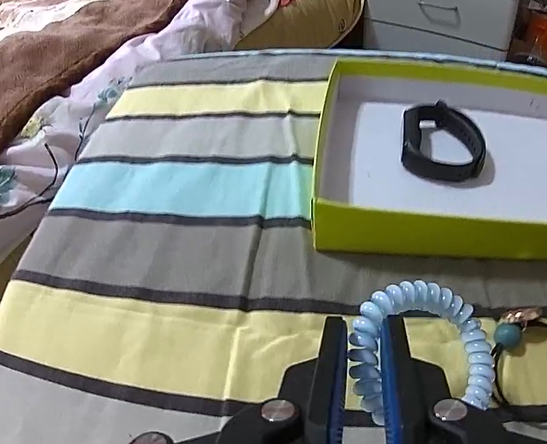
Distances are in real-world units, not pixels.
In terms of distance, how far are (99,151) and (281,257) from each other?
177 mm

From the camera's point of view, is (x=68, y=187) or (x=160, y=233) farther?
(x=68, y=187)

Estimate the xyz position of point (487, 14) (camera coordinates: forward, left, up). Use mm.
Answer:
(811, -486, 504)

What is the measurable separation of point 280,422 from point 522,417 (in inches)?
5.03

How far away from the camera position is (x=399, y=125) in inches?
10.93

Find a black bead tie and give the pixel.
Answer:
[531, 352]

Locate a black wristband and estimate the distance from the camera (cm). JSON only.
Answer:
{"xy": [442, 142], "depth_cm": 26.1}

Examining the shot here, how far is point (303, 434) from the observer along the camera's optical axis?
0.076m

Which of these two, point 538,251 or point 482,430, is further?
point 538,251

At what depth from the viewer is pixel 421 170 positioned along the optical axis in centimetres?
23.3

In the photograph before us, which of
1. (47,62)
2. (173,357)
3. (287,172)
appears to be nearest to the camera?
(173,357)

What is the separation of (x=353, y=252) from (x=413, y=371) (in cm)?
12.5

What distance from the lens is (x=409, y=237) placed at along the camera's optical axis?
193 millimetres

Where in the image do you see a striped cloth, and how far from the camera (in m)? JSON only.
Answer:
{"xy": [163, 243], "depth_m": 0.229}

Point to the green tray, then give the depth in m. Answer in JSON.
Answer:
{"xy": [503, 229], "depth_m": 0.176}

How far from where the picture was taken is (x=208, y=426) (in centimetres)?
15.9

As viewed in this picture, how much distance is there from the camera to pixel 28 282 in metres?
0.219

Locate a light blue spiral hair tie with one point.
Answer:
(422, 337)

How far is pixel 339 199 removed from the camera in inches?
9.21

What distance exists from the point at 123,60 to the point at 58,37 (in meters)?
0.206

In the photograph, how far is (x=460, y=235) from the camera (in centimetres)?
18.6

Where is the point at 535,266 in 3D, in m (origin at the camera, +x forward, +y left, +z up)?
(0.190, -0.138, -0.024)
